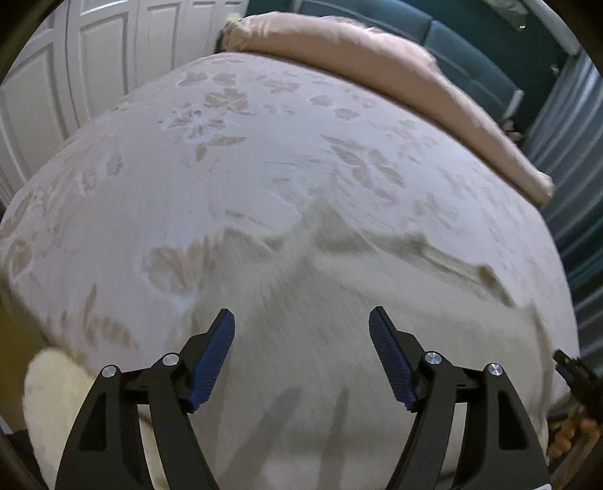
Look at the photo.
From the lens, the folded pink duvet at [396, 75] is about 21.9 in away.
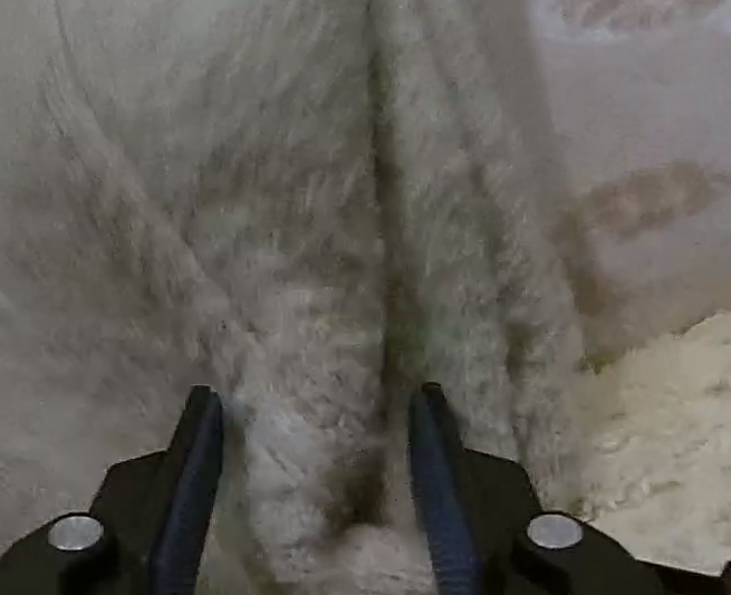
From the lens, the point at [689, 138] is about 6.8 in away.
